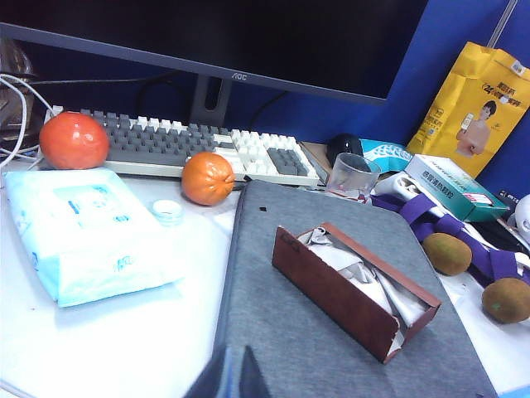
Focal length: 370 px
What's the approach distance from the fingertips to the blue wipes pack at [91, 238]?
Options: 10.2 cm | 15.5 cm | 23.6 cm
23.6 cm
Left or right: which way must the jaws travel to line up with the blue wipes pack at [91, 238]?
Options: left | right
left
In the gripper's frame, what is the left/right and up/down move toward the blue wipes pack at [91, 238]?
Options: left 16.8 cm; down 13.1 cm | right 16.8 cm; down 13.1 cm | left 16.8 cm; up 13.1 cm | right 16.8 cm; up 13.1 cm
left 16.8 cm; down 13.1 cm
